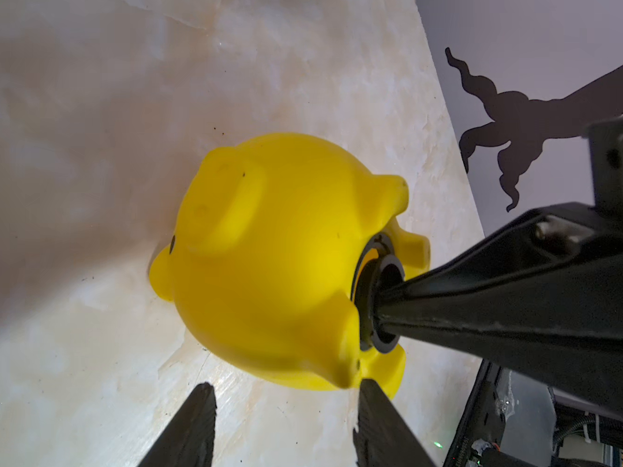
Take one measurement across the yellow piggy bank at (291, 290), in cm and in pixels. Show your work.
True span ~ 8.3 cm
Endpoints: (252, 373), (355, 158)
Span in pixels = sqrt((355 - 252)**2 + (373 - 158)**2) = 238 px
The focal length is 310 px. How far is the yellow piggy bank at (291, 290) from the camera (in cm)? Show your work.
Distance = focal length * true span / span in pixels = 310 * 8.3 / 238 = 10.8 cm
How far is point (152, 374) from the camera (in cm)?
16.1
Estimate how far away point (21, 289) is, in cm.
13.1
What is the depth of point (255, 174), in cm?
10.9
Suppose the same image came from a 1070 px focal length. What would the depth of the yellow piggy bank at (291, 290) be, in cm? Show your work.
Distance = focal length * true span / span in pixels = 1070 * 8.3 / 238 = 37.3 cm
